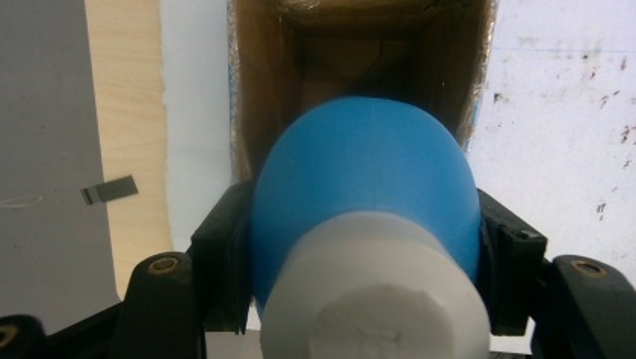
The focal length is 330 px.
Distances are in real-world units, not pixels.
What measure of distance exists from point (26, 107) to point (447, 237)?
1.329m

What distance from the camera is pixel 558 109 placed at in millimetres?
286

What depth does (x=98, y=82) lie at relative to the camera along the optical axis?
1.079 ft

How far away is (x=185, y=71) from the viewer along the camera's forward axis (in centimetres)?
30.7

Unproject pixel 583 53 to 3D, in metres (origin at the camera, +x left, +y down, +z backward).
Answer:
(-0.224, -0.106, -0.275)

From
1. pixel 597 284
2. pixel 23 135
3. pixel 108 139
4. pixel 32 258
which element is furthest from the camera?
pixel 32 258

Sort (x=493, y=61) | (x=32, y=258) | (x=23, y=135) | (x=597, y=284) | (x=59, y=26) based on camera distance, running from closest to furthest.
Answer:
1. (x=597, y=284)
2. (x=493, y=61)
3. (x=59, y=26)
4. (x=23, y=135)
5. (x=32, y=258)

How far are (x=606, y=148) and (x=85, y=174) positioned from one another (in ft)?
4.072

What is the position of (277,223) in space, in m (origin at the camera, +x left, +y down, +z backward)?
(0.010, 0.010, -0.077)

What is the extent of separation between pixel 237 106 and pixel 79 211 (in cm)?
119.2

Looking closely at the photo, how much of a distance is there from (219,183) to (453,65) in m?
0.244

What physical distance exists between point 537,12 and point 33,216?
1407 mm

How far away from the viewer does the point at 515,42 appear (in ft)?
0.908

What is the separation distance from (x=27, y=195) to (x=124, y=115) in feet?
3.449

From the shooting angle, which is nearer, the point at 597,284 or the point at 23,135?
the point at 597,284

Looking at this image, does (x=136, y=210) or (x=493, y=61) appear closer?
(x=493, y=61)

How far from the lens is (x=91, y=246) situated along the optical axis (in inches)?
42.85

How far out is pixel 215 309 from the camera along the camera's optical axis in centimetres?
7.5

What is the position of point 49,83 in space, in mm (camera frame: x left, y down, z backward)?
(809, -289, -978)

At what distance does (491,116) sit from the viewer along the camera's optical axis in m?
0.291

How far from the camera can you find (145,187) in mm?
349

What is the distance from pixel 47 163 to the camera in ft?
3.386

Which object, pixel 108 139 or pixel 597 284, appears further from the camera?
pixel 108 139
